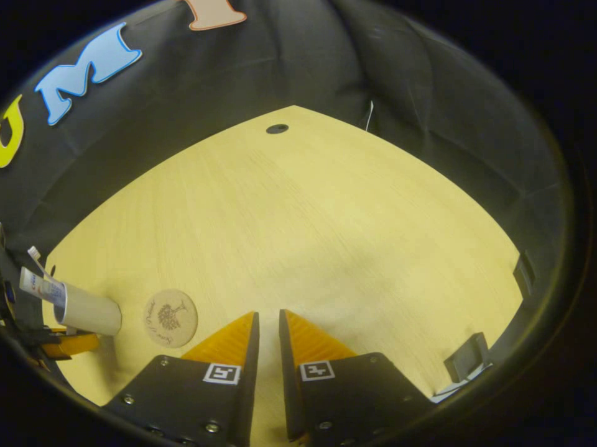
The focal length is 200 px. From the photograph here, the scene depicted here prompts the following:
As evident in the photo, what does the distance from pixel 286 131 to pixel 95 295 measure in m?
0.520

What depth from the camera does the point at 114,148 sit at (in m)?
0.322

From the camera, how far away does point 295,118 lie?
1.435 ft

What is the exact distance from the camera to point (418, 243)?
0.196 meters

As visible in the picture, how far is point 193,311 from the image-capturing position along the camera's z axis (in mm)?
180

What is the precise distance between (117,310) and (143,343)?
0.268 feet

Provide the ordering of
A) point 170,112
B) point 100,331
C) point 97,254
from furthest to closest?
point 170,112 → point 97,254 → point 100,331

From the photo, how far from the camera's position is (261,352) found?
0.149 m

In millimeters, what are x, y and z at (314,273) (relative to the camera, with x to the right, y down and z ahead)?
(17, 54, 195)

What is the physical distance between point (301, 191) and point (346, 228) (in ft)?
0.283

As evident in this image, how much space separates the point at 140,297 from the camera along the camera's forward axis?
193mm

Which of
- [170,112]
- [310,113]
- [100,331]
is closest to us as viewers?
[100,331]

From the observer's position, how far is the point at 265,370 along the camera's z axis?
0.447 feet

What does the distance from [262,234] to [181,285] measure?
0.121 metres

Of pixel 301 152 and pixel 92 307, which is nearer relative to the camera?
pixel 92 307

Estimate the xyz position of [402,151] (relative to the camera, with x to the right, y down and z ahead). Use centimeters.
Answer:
(18.2, -14.1, 30.2)

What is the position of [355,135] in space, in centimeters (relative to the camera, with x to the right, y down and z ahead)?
(11.5, -19.2, 35.1)

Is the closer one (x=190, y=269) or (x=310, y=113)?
(x=190, y=269)

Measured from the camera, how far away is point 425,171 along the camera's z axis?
26.6 cm

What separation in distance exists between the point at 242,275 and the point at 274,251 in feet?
0.149

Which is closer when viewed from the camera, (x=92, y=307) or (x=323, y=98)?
(x=92, y=307)

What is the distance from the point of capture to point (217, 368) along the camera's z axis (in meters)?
0.059

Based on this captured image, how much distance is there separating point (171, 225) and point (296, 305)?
232mm
